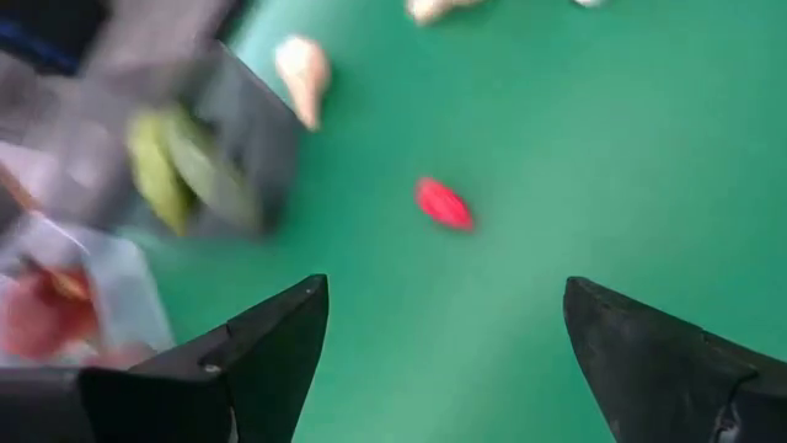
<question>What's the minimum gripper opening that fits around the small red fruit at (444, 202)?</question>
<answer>Somewhere near 2.2cm.</answer>
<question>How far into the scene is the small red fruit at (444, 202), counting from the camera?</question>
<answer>Roughly 25.8cm from the viewpoint.</answer>
